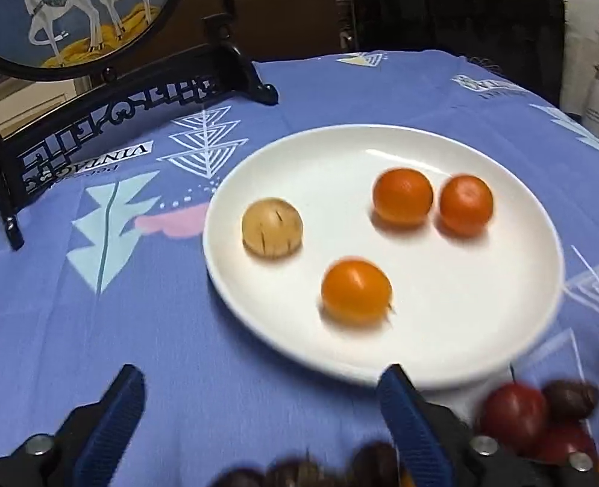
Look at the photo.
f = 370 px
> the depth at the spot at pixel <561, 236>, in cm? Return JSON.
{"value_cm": 26.5}
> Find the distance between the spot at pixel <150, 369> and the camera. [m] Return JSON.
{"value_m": 0.203}
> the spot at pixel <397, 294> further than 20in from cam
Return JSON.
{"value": false}
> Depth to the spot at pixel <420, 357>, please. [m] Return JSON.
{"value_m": 0.193}
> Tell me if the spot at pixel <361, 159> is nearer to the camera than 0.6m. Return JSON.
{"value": true}
